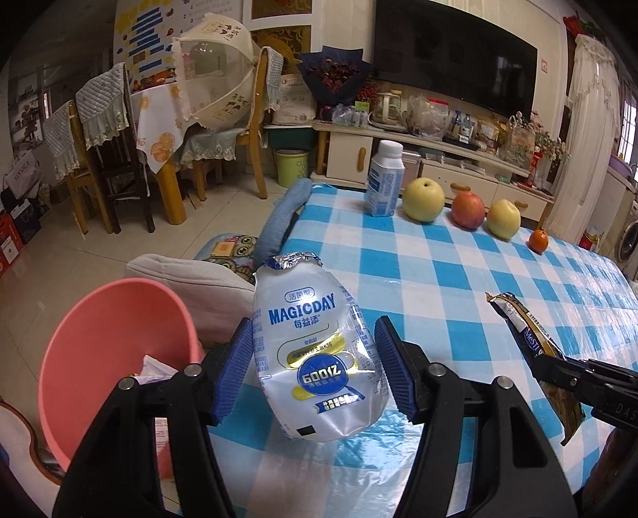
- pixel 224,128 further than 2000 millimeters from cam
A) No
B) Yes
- A
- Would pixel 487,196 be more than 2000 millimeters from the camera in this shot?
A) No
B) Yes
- A
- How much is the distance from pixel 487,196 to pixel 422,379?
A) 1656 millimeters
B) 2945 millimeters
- A
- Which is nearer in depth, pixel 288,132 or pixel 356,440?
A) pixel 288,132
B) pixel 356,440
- B
